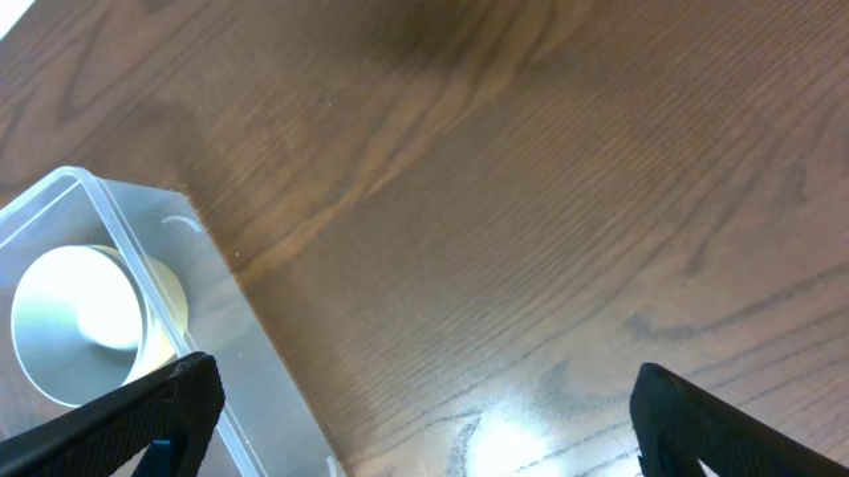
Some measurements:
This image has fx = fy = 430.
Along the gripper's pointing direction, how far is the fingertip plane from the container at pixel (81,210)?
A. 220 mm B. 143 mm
A.
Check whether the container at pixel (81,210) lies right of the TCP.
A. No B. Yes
A.
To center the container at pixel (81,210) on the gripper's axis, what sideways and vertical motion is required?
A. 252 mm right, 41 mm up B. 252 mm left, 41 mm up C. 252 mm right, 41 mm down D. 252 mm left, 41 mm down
D.
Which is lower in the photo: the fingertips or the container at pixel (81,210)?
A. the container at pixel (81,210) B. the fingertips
B.
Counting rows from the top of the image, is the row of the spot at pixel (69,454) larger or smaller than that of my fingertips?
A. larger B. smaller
A.
